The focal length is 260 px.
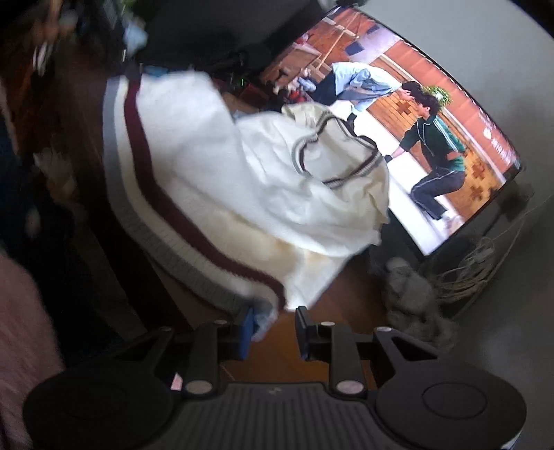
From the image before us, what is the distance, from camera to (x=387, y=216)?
436 mm

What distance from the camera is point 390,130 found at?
442 millimetres

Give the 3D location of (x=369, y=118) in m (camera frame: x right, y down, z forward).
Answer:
(0.179, -0.260, 0.452)

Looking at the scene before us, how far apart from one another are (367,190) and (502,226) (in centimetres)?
32.0

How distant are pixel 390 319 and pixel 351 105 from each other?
413 mm

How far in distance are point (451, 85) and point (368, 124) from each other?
222 millimetres

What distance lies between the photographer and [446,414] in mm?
38

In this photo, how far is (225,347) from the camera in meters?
0.09

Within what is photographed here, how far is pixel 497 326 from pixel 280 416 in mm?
433

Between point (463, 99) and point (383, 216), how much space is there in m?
0.33

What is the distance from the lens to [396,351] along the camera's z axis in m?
0.07

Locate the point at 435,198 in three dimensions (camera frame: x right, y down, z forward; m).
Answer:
(0.301, -0.096, 0.433)

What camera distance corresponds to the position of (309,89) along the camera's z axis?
1.587 ft

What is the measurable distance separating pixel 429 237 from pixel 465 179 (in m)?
0.14

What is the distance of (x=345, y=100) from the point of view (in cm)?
46.1

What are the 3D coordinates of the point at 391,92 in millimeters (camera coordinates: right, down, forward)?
(227, -318, 426)

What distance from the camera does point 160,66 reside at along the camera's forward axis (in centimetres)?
39.2

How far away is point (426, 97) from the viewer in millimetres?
401
